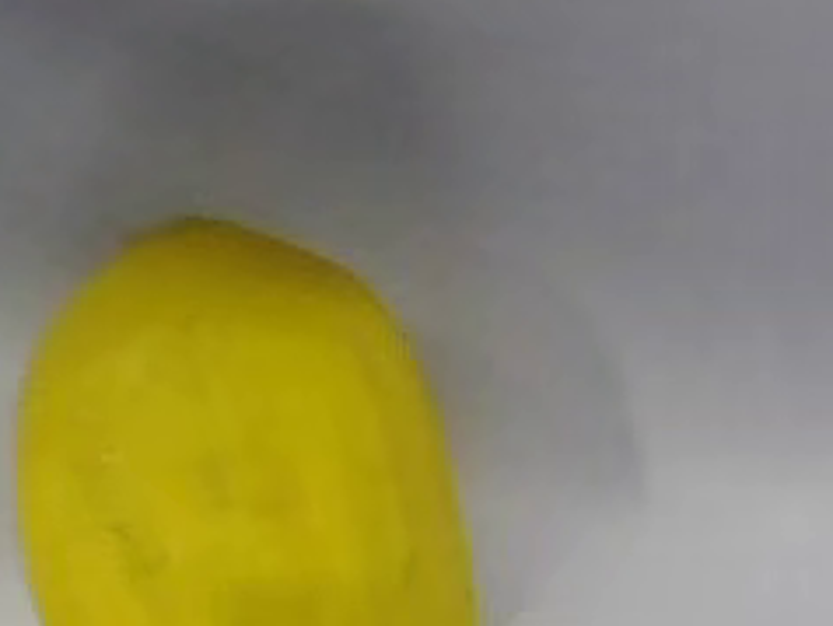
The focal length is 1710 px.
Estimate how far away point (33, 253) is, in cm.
20.5
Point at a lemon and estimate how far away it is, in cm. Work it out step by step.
Position in the image: (246, 540)
Opposite edges: (34, 591), (457, 494)
Size in pixels = √((457 - 34)² + (591 - 494)²) = 434 px
Real size ≈ 4.5 cm
Depth = focal length · real size / size in pixels = 1710 · 4.5 / 434 = 17.7 cm
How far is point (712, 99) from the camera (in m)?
0.207
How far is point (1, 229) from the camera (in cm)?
20.5
